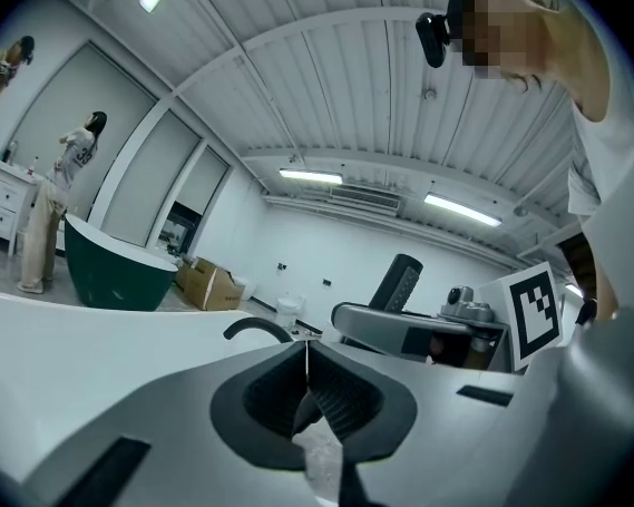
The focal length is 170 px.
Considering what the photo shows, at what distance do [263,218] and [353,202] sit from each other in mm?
2522

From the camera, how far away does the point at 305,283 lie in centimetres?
364.5

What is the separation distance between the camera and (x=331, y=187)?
10.226ft

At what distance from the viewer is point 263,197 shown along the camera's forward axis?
4.106m

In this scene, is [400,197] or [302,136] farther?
[400,197]

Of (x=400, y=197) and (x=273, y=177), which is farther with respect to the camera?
(x=273, y=177)

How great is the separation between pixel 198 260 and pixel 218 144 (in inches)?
89.30

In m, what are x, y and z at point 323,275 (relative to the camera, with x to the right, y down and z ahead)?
(0.145, 0.479, 3.580)

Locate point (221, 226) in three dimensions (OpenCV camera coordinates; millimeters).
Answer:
(-2054, -587, 3273)

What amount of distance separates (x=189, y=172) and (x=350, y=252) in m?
3.435

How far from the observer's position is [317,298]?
11.484 ft

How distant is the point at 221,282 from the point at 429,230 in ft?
11.960

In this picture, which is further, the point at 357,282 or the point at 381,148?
the point at 357,282

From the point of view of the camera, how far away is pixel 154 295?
1236mm

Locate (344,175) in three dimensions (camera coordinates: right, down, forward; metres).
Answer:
(0.512, -1.408, 2.876)

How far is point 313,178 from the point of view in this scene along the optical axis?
2.725 metres

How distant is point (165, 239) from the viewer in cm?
244.2

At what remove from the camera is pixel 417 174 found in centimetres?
193.1

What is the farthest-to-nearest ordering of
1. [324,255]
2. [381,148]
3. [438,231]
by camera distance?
1. [324,255]
2. [438,231]
3. [381,148]

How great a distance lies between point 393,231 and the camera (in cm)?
337.4

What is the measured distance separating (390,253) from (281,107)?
3152 mm

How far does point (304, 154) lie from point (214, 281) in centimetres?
238.4

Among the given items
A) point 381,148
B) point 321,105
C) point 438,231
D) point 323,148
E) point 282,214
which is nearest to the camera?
point 321,105
